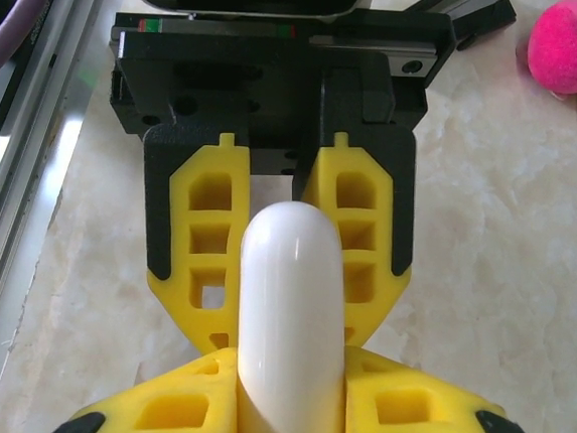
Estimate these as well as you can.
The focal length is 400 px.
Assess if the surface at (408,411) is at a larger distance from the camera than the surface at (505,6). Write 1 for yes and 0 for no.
0
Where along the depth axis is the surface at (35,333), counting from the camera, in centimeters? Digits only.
25.5
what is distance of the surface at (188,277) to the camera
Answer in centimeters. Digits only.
9.7
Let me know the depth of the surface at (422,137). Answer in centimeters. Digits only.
35.4
